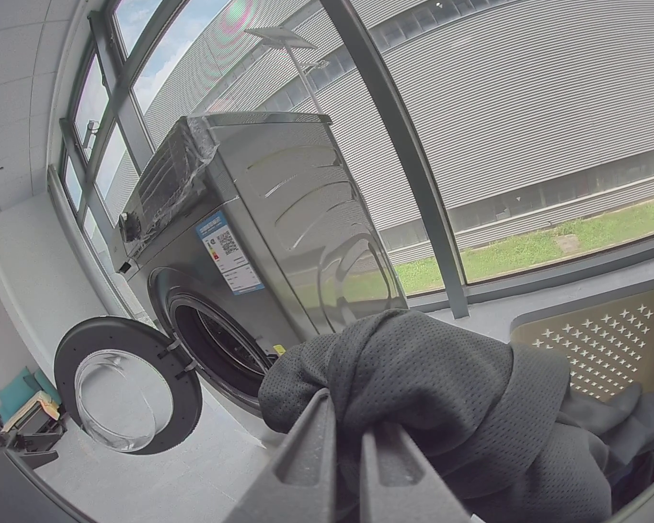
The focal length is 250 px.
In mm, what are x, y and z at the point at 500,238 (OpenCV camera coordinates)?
(698, -91, 864)

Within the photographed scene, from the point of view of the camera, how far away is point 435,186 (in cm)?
88.0

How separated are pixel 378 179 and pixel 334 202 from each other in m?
0.525

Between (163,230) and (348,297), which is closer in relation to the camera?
(163,230)

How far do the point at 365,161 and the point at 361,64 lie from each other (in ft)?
1.174

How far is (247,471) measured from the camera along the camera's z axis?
0.694m

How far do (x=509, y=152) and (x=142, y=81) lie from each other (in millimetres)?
2172

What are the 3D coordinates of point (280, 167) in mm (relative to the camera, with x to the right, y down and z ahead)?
(-74, -147, 374)

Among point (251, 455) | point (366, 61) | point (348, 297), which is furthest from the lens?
point (251, 455)

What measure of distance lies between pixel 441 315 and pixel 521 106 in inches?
34.46

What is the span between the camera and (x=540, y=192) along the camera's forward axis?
0.716 m

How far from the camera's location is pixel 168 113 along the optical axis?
1.270 m

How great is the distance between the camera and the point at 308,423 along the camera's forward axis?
6.9 centimetres

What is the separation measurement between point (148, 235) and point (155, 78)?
159.0cm

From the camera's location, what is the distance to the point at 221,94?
1064mm

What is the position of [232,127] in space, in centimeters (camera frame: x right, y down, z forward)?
(-13.1, -18.3, 30.6)

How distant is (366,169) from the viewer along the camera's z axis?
938 mm

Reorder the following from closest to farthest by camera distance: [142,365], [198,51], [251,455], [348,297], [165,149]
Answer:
1. [165,149]
2. [348,297]
3. [142,365]
4. [251,455]
5. [198,51]

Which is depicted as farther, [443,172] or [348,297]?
[443,172]

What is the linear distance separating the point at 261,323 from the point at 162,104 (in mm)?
1701

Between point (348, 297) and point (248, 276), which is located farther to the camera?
point (348, 297)

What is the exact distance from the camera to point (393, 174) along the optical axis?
90.0 centimetres

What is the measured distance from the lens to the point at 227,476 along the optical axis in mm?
693
